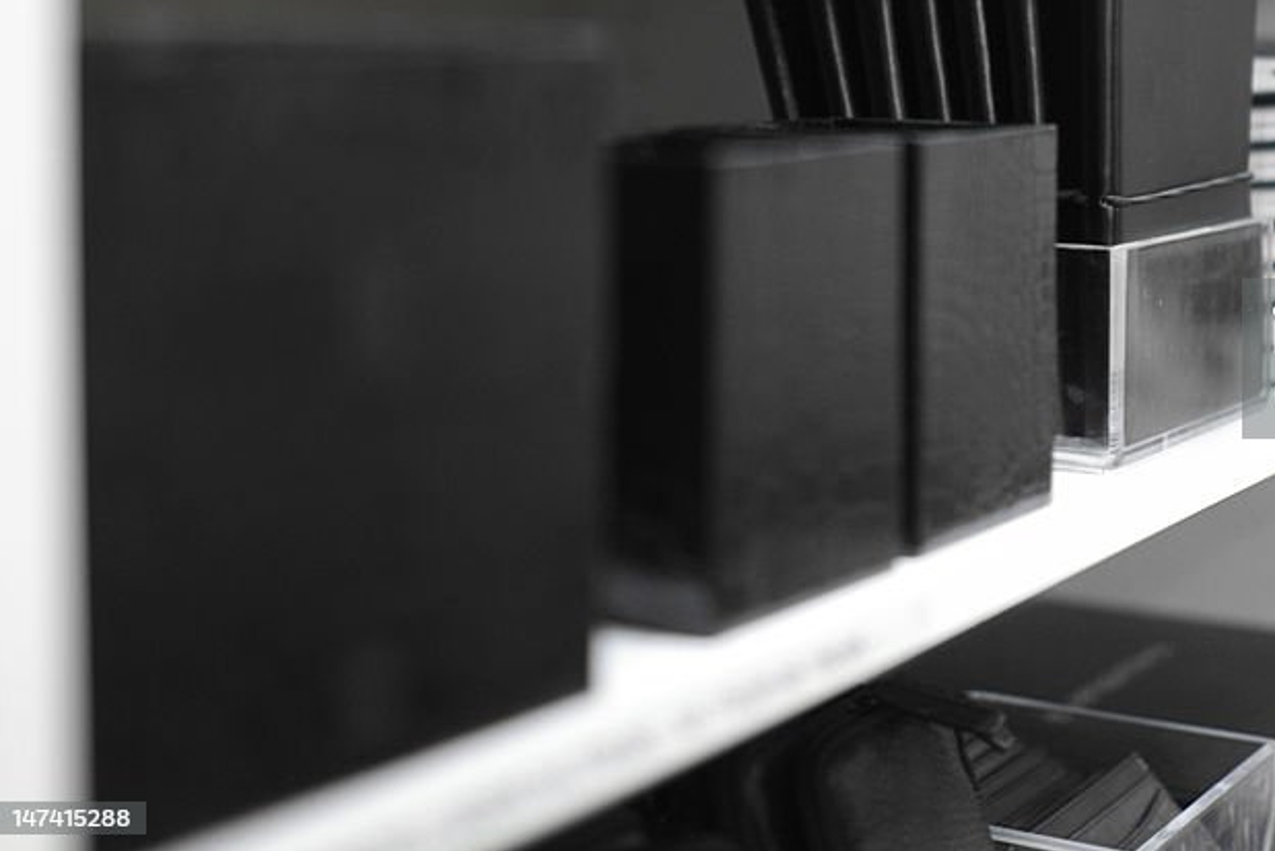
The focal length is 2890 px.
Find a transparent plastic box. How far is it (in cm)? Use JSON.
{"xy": [1158, 336], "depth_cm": 104.3}
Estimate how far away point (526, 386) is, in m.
0.74
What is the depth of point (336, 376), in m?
0.70
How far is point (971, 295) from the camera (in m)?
0.90
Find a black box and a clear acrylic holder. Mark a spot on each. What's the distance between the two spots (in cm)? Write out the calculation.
Black box: pixel (336, 398), depth ≈ 69.9 cm
Clear acrylic holder: pixel (1181, 765), depth ≈ 113.8 cm
Gap across the image ≈ 29.4 cm
Depth gap = 113.8 - 69.9 = 43.9 cm
Straight-line distance = √(gap across the image² + depth gap²) = √(29.4² + 43.9²) = 52.8 cm
